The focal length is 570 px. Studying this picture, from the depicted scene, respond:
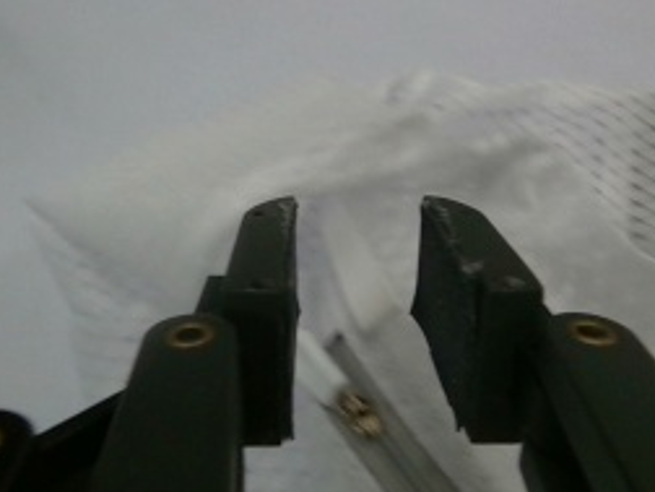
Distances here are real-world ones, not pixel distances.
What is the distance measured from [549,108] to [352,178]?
3.33 inches

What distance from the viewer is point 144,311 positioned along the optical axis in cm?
19.6

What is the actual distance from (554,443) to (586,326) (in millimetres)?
16

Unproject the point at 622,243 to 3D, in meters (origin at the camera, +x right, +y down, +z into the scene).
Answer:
(0.100, -0.001, 0.191)

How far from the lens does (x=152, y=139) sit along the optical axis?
23.5cm

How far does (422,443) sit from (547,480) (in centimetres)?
9.7

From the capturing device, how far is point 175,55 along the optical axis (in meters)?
0.26

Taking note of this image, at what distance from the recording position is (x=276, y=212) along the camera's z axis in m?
0.10

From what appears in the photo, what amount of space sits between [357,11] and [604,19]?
109 millimetres

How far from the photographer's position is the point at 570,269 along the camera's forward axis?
0.19m

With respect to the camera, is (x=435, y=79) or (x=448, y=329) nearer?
(x=448, y=329)

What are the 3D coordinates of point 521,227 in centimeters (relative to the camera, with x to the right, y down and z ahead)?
(6.9, -0.7, 20.0)

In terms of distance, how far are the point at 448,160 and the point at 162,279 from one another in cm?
11.3

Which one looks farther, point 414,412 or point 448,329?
point 414,412

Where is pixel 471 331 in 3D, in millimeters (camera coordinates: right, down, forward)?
(20, 12, 79)

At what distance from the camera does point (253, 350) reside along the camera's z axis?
0.08m

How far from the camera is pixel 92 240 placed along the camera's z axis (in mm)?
213

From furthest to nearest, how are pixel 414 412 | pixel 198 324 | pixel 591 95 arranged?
pixel 591 95 > pixel 414 412 > pixel 198 324

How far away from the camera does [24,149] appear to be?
240 mm

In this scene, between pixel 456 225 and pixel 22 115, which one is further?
pixel 22 115

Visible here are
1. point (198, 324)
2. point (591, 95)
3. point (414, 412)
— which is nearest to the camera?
point (198, 324)

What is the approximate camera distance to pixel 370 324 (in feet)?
0.58

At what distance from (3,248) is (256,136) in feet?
0.35
